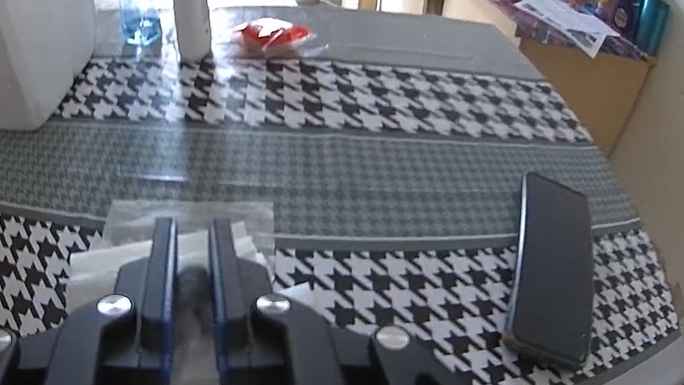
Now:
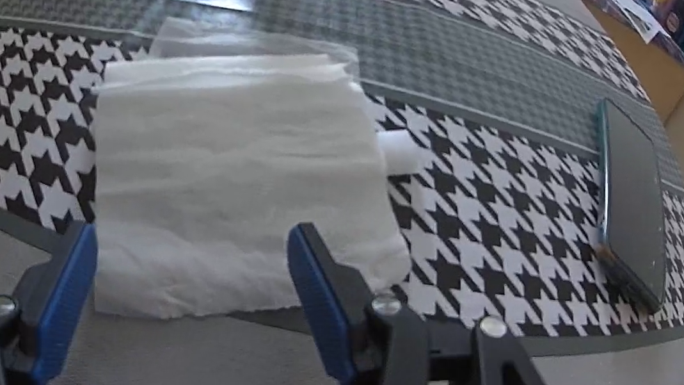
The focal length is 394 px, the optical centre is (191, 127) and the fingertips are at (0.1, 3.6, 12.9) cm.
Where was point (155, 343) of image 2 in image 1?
out of view
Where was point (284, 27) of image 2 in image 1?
[211, 194]
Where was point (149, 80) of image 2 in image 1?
[104, 271]
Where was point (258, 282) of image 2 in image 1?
out of view
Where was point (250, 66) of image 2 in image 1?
[180, 249]
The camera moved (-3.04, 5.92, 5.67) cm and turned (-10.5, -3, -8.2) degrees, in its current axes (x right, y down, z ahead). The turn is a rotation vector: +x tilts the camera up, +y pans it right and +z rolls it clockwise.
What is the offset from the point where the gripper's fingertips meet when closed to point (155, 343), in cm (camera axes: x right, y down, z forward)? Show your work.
In image 1: out of view, so can't triangulate
Estimated depth ≈ 11.4 cm
Right of the camera ≈ -1.2 cm
Down from the camera ≈ 7.0 cm
Offset = (right, down, depth) - fingertips = (-1.2, 7.0, 11.4) - (0.1, 3.6, 12.9) = (-1.3, 3.4, -1.5) cm
Would closing now pinch that exact spot? no
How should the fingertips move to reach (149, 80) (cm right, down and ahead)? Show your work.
In image 1: (104, 271)
Lens distortion: too large to triangulate
Estimated depth ≈ 17.1 cm
Right of the camera = (x - centre x) * depth / focal length = (149 - 191) * 17.1 / 394 = -1.8 cm
Down from the camera = (y - centre y) * depth / focal length = (80 - 127) * 17.1 / 394 = -2.0 cm
Offset = (right, down, depth) - fingertips = (-1.8, -2.0, 17.1) - (0.1, 3.6, 12.9) = (-1.9, -5.6, 4.2) cm
Would closing now pinch that exact spot? no
